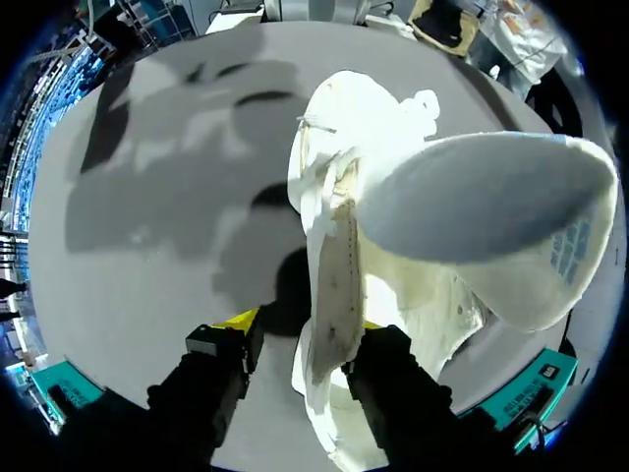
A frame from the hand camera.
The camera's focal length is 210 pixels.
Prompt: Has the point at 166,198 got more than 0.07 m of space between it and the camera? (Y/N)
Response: Y

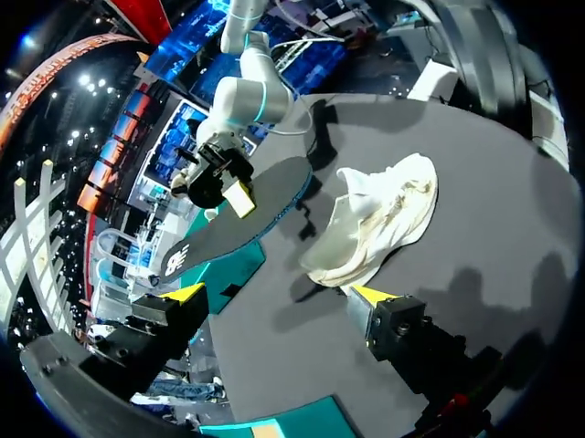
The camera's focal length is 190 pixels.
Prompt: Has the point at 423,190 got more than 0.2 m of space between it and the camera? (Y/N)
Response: Y

